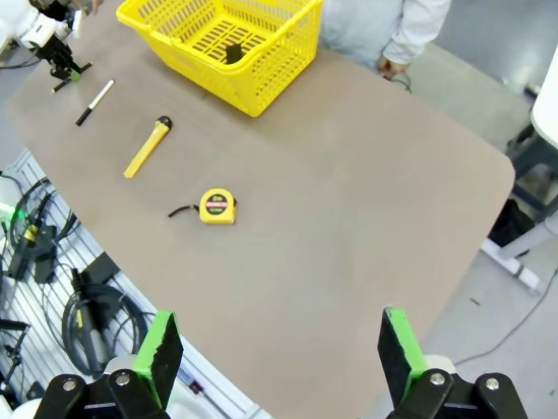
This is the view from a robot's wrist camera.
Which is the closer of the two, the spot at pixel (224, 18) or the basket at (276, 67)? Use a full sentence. Between the spot at pixel (224, 18) and the basket at (276, 67), the lens is nearest to the basket at (276, 67).
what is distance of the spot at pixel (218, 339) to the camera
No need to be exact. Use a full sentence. Measured from the camera, the spot at pixel (218, 339) is 22 inches away.
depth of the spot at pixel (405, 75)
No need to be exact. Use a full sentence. The range from the camera to the spot at pixel (405, 75) is 70 inches.
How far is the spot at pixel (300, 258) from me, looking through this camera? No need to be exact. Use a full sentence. The photo places the spot at pixel (300, 258) at a depth of 23 inches.
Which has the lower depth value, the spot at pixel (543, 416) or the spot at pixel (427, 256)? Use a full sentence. In the depth comparison of the spot at pixel (543, 416) and the spot at pixel (427, 256), the closer one is the spot at pixel (427, 256).
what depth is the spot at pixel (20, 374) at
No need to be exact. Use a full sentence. The spot at pixel (20, 374) is at a depth of 28 inches.
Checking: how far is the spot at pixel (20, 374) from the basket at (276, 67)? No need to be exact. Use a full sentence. The vector from the spot at pixel (20, 374) to the basket at (276, 67) has a length of 37 inches.
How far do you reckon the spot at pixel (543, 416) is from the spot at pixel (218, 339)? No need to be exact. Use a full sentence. The estimated distance from the spot at pixel (218, 339) to the spot at pixel (543, 416) is 60 inches.
